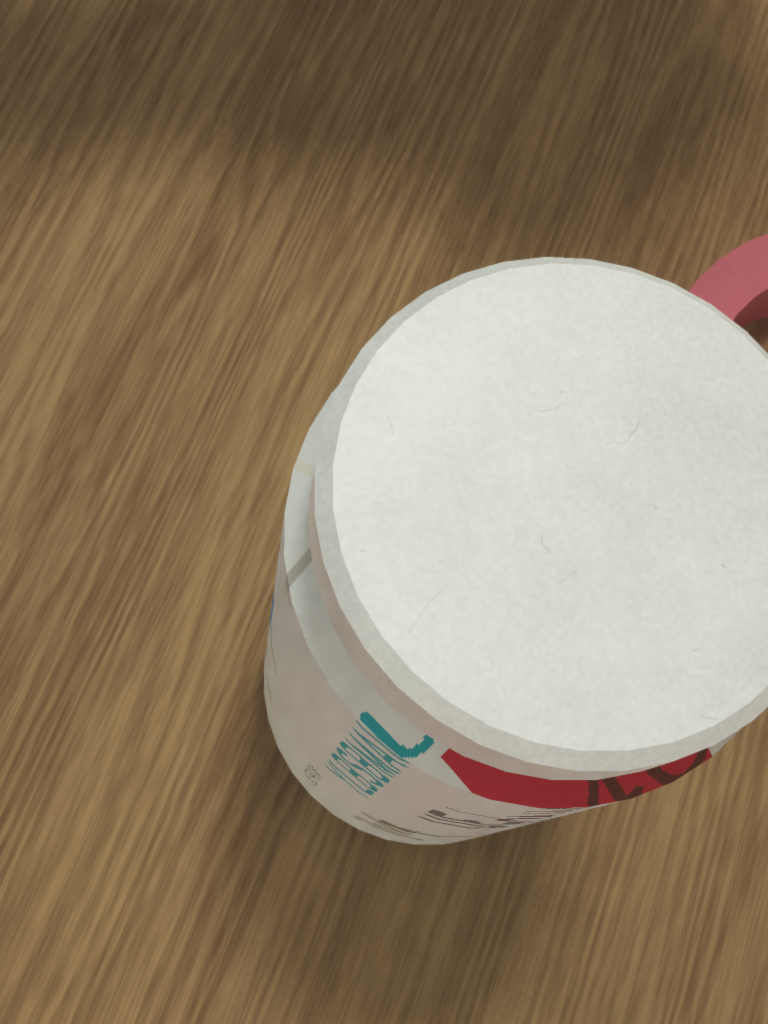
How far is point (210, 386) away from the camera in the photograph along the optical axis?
289 mm

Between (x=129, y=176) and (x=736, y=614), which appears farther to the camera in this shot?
(x=129, y=176)

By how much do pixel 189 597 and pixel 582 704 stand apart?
150 mm

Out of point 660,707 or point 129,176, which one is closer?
point 660,707

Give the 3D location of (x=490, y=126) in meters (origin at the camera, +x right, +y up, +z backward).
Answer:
(0.027, 0.099, -0.319)

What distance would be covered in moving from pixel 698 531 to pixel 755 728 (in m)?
0.149

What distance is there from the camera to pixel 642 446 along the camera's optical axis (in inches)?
5.84

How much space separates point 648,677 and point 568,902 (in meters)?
0.140

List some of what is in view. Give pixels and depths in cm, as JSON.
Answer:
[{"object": "jar", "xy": [524, 554], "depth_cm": 14.3}]

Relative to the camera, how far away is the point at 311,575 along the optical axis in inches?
6.17

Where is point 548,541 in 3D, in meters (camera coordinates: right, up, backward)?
(0.019, -0.003, -0.143)

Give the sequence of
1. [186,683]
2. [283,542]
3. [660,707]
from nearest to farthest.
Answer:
[660,707] < [283,542] < [186,683]

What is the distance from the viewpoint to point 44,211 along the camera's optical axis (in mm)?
297

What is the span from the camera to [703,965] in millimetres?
263

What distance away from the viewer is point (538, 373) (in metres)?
0.150

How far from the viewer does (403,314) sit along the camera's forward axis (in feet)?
0.496

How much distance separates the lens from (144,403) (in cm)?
28.6

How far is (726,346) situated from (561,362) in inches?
0.84
